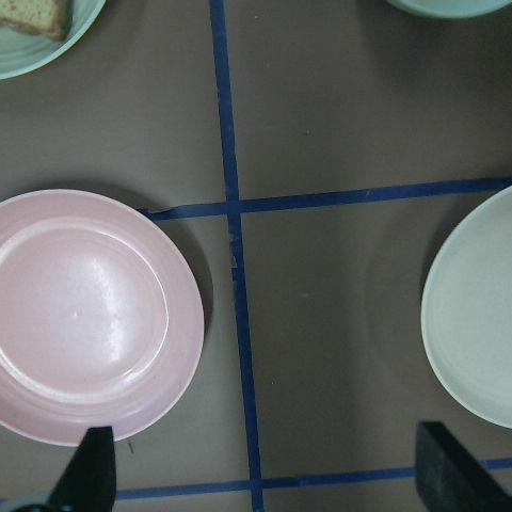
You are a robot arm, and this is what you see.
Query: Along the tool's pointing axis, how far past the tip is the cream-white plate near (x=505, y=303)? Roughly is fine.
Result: I'd say 23 cm.
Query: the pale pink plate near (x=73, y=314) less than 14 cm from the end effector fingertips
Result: No
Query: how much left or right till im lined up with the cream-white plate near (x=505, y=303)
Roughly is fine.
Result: From here, 20 cm to the right.
